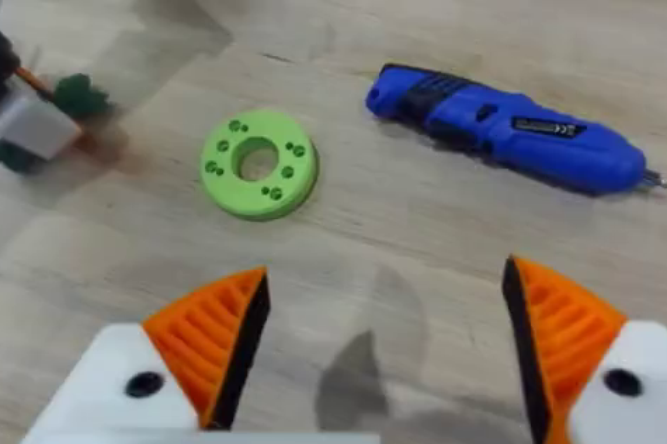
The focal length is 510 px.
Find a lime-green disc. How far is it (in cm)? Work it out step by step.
Location: (264, 198)
Endpoints: (207, 191), (309, 140)
Span in the image = sqrt((309 - 207)**2 + (191 - 140)**2) = 114 px
Real span ~ 8.8 cm
Distance from the camera = focal length * real span / span in the image = 510 * 8.8 / 114 = 39.4 cm
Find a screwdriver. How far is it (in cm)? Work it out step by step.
Location: (489, 121)
Endpoints: (511, 167), (534, 101)
Span in the image = sqrt((534 - 511)**2 + (167 - 101)**2) = 70 px
Real span ~ 5.0 cm
Distance from the camera = focal length * real span / span in the image = 510 * 5.0 / 70 = 36.4 cm
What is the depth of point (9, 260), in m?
0.415
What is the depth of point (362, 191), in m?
0.406
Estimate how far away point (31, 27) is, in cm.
47.5
